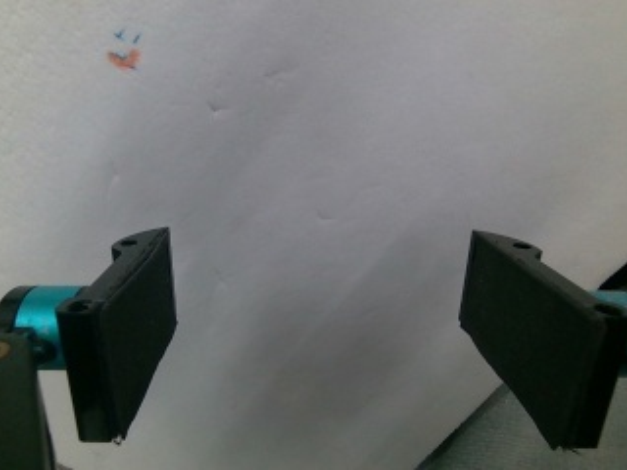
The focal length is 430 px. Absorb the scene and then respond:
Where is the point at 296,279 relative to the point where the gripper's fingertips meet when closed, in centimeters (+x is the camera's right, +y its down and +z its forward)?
(-0.5, 0.6, 1.5)

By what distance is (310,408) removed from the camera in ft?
0.451

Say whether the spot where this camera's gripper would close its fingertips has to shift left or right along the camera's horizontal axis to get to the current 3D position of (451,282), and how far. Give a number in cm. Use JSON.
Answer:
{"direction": "right", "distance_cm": 4.1}

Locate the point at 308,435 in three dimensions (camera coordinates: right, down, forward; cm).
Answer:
(-0.2, 6.6, 13.9)

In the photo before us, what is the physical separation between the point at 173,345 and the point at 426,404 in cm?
8.3

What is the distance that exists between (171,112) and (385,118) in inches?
2.39

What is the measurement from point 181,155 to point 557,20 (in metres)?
0.106

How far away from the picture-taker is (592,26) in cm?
11.4

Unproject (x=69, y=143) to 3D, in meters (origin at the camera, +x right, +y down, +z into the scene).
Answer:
(-0.074, -0.028, 0.122)

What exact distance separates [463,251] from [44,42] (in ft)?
0.447

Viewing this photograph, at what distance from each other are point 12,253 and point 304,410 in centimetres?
10.7

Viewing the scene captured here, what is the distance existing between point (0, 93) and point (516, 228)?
0.156 meters

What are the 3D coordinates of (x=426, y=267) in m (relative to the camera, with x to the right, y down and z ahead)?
(0.033, 0.009, 0.128)

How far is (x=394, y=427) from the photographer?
0.456 feet

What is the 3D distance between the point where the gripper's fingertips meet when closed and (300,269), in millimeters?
15

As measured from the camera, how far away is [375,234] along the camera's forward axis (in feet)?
0.413

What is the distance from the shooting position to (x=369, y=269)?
128mm

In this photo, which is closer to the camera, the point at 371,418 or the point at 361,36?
the point at 361,36

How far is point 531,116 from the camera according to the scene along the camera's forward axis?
0.119 metres

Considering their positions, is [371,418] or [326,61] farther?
[371,418]

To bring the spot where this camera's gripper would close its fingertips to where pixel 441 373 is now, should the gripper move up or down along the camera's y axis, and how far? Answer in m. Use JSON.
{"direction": "down", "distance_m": 0.035}

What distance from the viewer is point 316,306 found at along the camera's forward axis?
0.130 metres

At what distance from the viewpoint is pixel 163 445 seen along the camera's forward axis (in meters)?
0.141

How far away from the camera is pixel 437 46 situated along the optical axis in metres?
0.116
